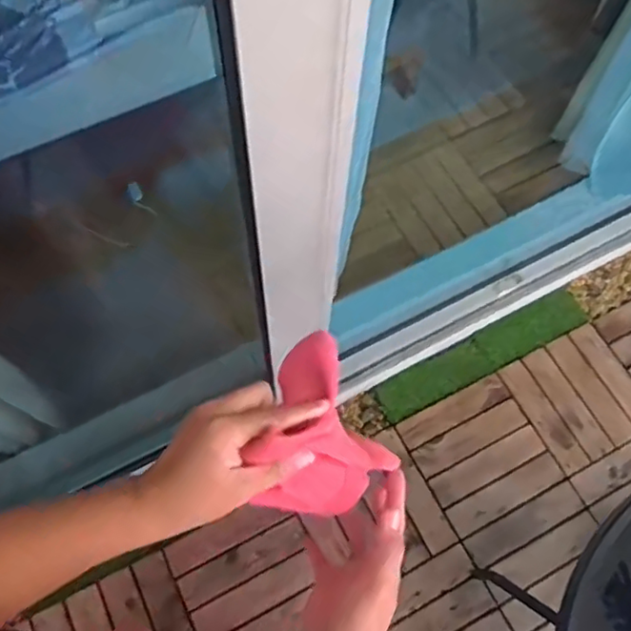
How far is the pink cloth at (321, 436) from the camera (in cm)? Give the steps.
Endpoints: (281, 363), (357, 503)
Actual size ≈ 12.8 cm
Size in pixels = sqrt((357 - 281)^2 + (503 - 363)^2) = 159 px
Focal length ≈ 620 px
Distance = focal length * actual size / size in pixels = 620 * 12.8 / 159 = 49.9 cm
